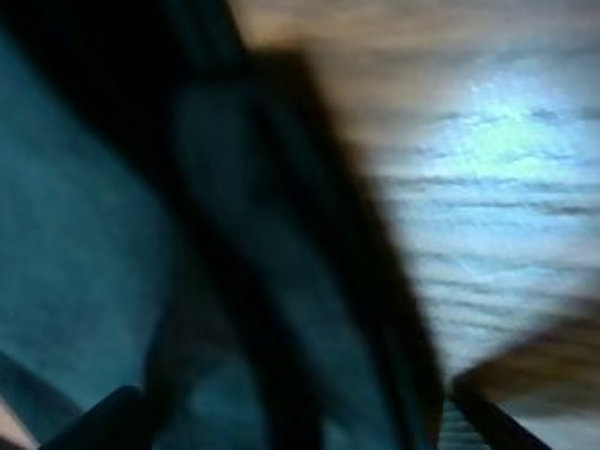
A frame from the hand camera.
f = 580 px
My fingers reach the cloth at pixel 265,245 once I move 0.2 inches left, 1.3 inches up and 0.0 inches forward.
